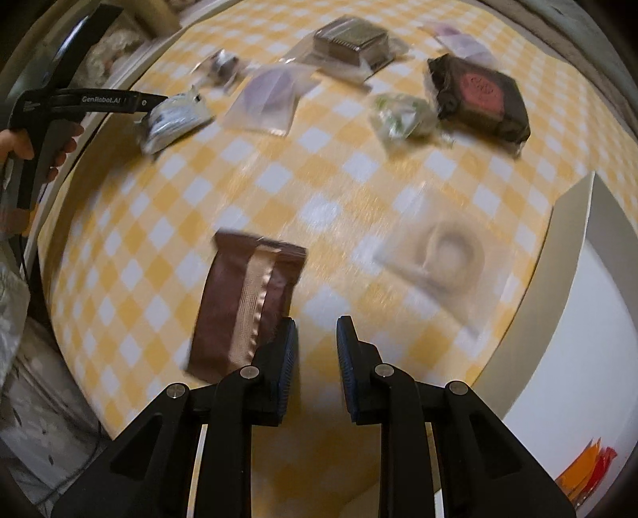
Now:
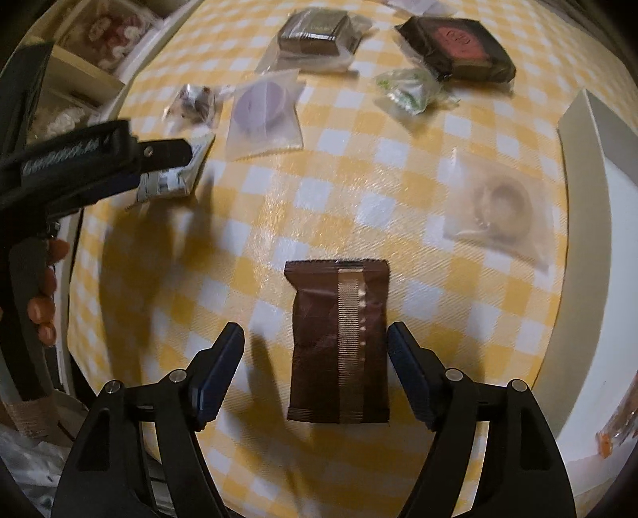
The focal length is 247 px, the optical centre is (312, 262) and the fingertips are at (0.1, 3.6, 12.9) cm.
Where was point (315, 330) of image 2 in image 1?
[222, 292]
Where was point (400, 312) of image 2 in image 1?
[302, 311]
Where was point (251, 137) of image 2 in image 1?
[248, 112]
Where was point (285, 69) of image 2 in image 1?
[306, 64]
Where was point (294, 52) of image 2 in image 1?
[322, 52]
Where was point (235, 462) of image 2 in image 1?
[122, 387]
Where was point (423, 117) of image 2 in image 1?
[407, 145]
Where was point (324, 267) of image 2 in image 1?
[248, 239]
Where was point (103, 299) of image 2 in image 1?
[80, 207]
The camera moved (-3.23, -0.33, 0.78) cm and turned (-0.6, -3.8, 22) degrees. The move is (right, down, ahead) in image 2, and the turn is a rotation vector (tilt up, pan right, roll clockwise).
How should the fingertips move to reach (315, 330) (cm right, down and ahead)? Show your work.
In image 1: (222, 292)
Lens distortion: small
Corrected for the turn = (222, 292) rotated by (0.6, 3.8, -22) degrees = (257, 317)
Parallax in x = 257 - 315 = -58 px
Pixels from centre = 257 - 312 = -55 px
Depth = (focal length * move right - pixels from centre * move ahead) / parallax = (247 * (-3.23) - (-55) * 0.78) / (-58) = (-797.81 - (-42.9)) / (-58) = -754.91 / (-58) = 13.0 cm
Right of the camera = (x - centre x) * depth / focal length = (315 - 312) * 13.0 / 247 = 0.2 cm
Down from the camera = (y - centre y) * depth / focal length = (330 - 262) * 13.0 / 247 = 3.6 cm
Offset = (right, down, depth) - fingertips = (0.2, 3.6, 13.0) - (0.1, 3.6, 12.9) = (0.1, 0.0, 0.1) cm
Would closing now pinch that exact spot? yes
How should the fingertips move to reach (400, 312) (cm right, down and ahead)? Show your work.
In image 1: (302, 311)
Lens distortion: too large to triangulate
Depth ~ 11.7 cm
Right of the camera ~ 4.5 cm
Down from the camera ~ 2.5 cm
Offset = (right, down, depth) - fingertips = (4.5, 2.5, 11.7) - (0.1, 3.6, 12.9) = (4.4, -1.1, -1.2) cm
Would closing now pinch that exact spot? maybe
